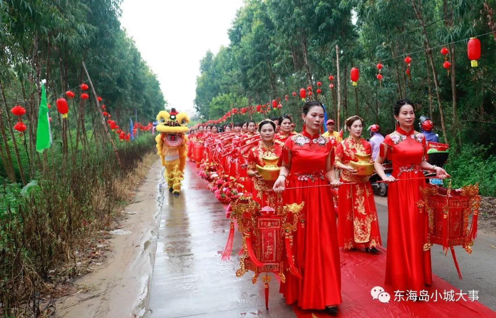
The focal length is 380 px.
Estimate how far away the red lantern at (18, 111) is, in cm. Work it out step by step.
Endpoints: (10, 111), (26, 111)
True size ≈ 24.8 cm
Size in pixels = 26 - 10 = 16 px
Depth = focal length · true size / size in pixels = 380 · 24.8 / 16 = 589.0 cm
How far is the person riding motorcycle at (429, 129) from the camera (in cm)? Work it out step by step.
Endpoints: (421, 115), (433, 142)
True size ≈ 42.7 cm
Size in pixels = √((433 - 421)² + (142 - 115)²) = 30 px
Depth = focal length · true size / size in pixels = 380 · 42.7 / 30 = 540.9 cm
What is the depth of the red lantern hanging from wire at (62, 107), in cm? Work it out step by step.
Endpoints: (59, 97), (65, 118)
True size ≈ 39.7 cm
Size in pixels = √((65 - 59)² + (118 - 97)²) = 22 px
Depth = focal length · true size / size in pixels = 380 · 39.7 / 22 = 685.7 cm
